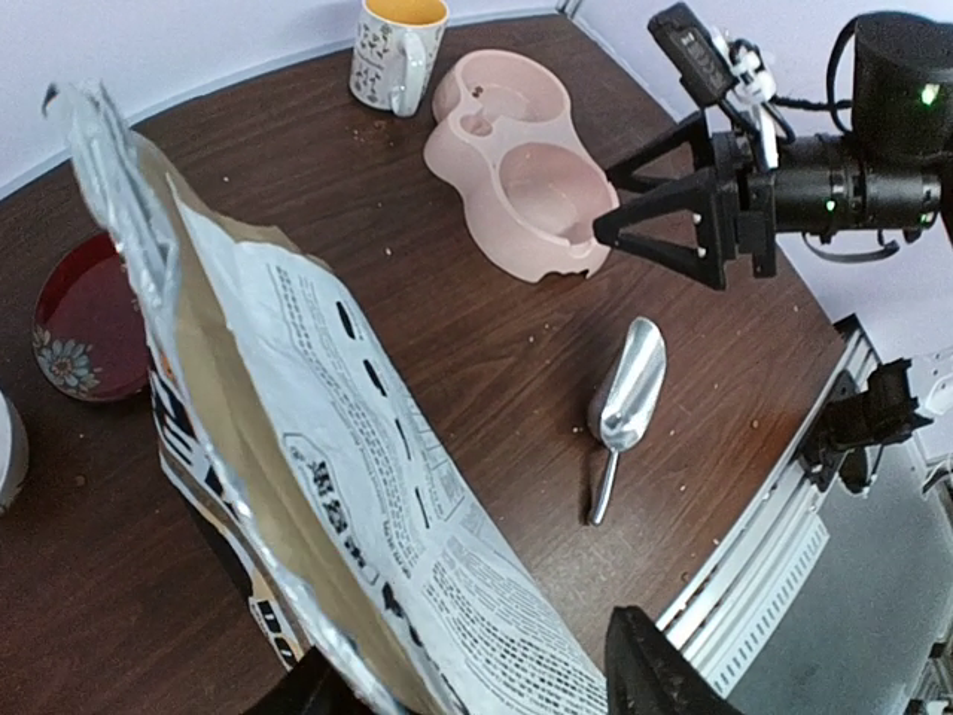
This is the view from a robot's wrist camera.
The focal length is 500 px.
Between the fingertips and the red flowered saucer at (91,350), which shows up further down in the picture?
the fingertips
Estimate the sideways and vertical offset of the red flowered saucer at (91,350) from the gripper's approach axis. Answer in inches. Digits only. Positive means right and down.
-12.8, 1.1
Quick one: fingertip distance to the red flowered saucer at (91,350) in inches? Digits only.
15.8
